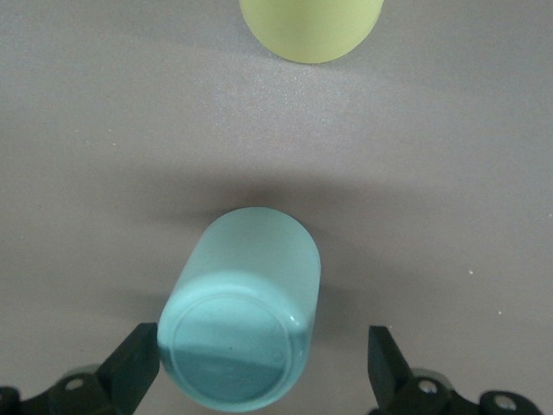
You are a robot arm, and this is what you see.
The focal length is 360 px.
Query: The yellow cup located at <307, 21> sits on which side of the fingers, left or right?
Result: Right.
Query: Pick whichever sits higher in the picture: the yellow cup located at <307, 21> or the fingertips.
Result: The yellow cup located at <307, 21>.
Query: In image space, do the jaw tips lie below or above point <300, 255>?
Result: Below.
